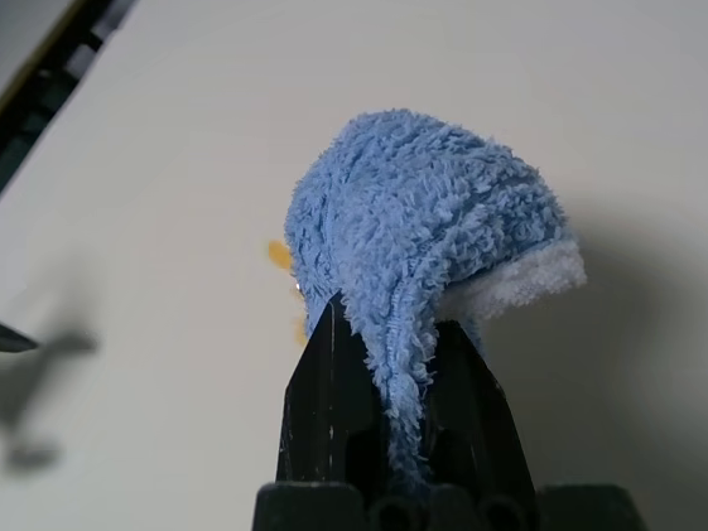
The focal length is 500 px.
Q1. What's the camera-distance offset of pixel column 302, row 160 beyond pixel column 456, row 405? Answer in cm. Return JSON.
A1. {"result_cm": 25.2}

Q2. What's the camera-distance offset of pixel column 377, row 148 beyond pixel column 466, row 252? Answer in cm. Return JSON.
A2. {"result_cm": 2.1}

Q3. What is the true 3D distance from the rag @ column 419, row 237 to pixel column 442, row 281? Answer in cm. Return JSON.
A3. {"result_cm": 0.9}

